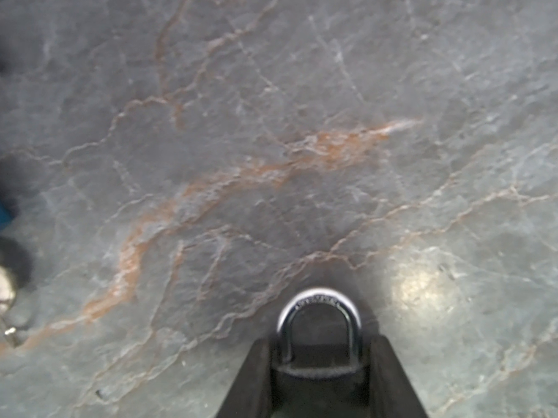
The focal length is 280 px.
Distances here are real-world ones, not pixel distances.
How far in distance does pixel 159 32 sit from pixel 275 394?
10.5 centimetres

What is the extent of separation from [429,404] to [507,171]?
8.1 cm

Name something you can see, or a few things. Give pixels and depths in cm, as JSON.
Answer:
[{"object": "black padlock", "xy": [320, 388], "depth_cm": 8.4}, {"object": "grey table", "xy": [474, 120], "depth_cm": 7.6}]

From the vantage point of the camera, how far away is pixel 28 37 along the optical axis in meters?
0.088

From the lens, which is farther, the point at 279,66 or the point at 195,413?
the point at 195,413

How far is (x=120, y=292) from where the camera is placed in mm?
103

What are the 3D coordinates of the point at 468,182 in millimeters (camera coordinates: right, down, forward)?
(58, -8, 80)

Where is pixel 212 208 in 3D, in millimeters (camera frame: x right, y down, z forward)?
(-20, 0, 93)

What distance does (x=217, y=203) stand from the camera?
3.62 inches

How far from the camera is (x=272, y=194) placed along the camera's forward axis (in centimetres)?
8.9

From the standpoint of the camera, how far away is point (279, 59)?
0.080 m

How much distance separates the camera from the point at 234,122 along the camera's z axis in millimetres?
85

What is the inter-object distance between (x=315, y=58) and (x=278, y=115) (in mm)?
18

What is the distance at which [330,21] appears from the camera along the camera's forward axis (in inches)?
2.98

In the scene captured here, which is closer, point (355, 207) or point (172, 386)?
point (355, 207)

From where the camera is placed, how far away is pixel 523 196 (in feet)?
0.260

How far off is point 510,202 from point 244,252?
0.085 m
